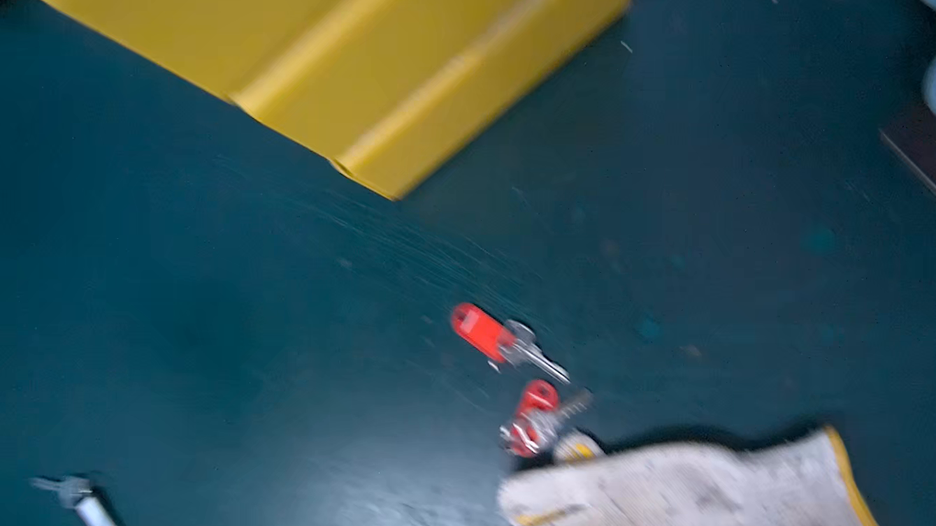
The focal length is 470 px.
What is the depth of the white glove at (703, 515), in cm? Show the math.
Actual span ≈ 22.0 cm
Opposite edges: (506, 520), (870, 511)
Span in pixels = √((870 - 506)² + (520 - 511)²) = 364 px
Depth = focal length · actual span / span in pixels = 470 · 22.0 / 364 = 28.4 cm
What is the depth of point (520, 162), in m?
0.325
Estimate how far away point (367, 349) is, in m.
0.340
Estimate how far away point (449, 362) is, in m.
0.330
